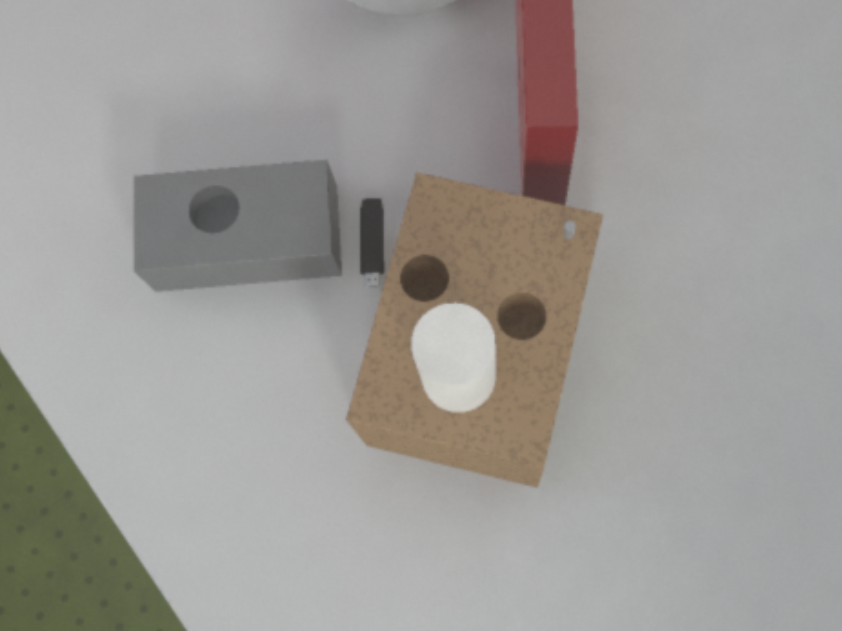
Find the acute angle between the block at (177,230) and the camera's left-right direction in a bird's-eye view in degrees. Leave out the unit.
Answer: 4
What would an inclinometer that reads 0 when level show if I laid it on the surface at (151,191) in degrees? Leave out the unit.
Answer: 0
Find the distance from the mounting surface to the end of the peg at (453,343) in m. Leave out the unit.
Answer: 0.06
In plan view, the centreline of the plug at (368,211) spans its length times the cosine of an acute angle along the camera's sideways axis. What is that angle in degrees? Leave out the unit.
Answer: 89
